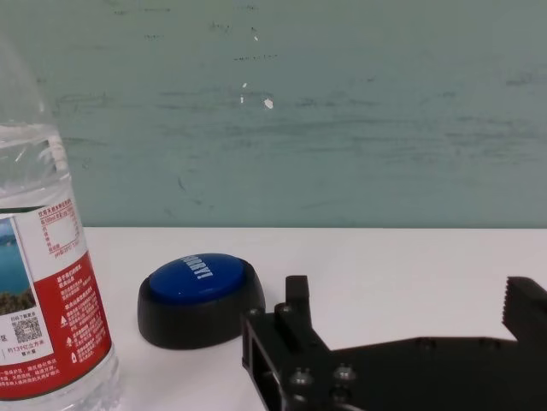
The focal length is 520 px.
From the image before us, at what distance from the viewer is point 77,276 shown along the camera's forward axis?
0.241 m

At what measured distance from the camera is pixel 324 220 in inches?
20.00

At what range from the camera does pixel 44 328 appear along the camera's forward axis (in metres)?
0.229

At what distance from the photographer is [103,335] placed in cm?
26.0

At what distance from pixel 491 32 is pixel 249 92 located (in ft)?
0.692

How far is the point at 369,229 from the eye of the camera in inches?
19.22

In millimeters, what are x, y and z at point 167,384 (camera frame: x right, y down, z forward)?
(-64, 97, 295)

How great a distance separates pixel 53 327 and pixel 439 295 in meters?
0.247

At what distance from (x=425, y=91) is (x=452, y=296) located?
0.596ft

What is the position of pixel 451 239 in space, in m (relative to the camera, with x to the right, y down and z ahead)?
(0.148, 0.023, 0.451)

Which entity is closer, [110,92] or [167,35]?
[167,35]

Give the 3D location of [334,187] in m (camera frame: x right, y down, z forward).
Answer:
(0.051, -0.024, 0.493)

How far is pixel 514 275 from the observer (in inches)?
15.14

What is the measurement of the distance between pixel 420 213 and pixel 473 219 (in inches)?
1.81

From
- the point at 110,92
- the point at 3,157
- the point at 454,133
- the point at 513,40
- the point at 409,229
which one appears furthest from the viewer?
the point at 110,92

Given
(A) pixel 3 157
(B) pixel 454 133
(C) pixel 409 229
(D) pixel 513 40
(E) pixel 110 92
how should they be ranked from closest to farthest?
(A) pixel 3 157
(D) pixel 513 40
(B) pixel 454 133
(C) pixel 409 229
(E) pixel 110 92

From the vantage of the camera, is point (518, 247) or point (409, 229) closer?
point (518, 247)

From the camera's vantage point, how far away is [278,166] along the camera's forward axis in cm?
50.1

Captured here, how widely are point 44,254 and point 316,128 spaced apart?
0.303m

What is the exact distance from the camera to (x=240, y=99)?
0.489 metres

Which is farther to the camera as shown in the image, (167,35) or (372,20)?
(167,35)

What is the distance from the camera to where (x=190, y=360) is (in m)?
0.314

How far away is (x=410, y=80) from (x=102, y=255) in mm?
323
